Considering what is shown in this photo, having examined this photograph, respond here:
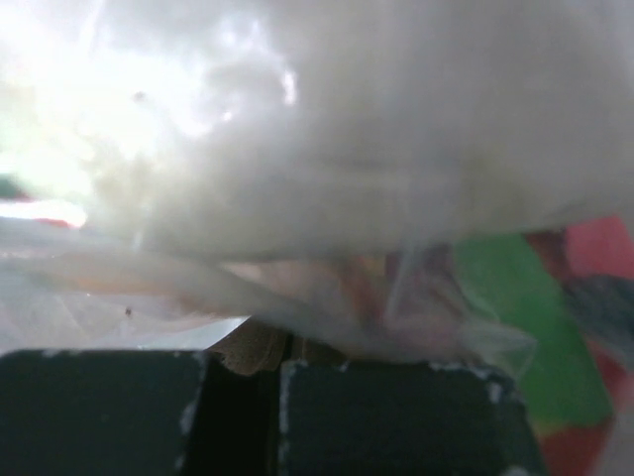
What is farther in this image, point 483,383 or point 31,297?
point 31,297

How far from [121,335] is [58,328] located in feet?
0.14

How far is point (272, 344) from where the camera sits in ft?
0.28

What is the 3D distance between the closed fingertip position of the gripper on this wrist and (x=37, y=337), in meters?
0.20

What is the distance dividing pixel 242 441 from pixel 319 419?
31 mm

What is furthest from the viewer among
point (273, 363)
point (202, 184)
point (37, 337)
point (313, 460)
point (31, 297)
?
point (37, 337)

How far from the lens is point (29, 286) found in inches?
8.56

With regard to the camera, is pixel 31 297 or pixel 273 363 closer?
pixel 273 363

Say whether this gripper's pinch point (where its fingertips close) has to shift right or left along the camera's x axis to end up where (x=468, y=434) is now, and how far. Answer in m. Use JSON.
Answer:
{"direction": "right", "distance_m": 0.018}

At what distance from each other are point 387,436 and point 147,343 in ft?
0.76

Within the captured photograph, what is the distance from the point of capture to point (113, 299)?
223 millimetres

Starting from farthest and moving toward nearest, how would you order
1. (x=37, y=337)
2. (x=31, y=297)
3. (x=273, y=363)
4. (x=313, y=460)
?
(x=37, y=337) → (x=31, y=297) → (x=273, y=363) → (x=313, y=460)

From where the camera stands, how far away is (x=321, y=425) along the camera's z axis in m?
0.03

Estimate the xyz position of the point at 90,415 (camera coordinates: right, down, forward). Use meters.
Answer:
(-0.018, 0.014, 0.030)

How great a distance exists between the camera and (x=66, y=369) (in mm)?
33

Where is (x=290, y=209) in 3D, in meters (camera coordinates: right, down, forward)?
(-0.011, -0.014, 0.172)

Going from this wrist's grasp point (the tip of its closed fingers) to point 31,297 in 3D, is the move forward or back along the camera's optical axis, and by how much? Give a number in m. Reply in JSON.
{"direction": "forward", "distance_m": 0.073}

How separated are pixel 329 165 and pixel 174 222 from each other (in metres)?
0.08

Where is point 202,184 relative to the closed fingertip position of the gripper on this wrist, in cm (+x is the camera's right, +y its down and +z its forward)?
(-4.5, -4.3, 2.7)

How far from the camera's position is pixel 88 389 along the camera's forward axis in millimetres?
32

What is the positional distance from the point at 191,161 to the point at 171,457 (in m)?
0.16

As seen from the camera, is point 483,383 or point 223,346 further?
point 223,346

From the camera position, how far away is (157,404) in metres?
0.03

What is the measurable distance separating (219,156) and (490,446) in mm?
162

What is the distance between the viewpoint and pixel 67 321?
0.23 meters

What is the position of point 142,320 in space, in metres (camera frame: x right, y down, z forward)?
(-0.102, 0.047, 0.228)

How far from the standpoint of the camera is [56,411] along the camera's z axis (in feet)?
0.10
